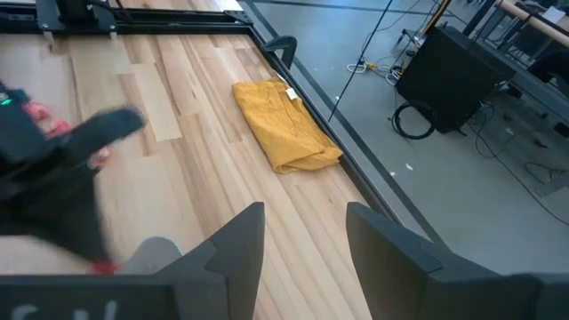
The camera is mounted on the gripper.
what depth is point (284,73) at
Roughly 0.64 metres
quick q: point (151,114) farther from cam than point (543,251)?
No
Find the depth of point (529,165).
Roughly 2.35 metres
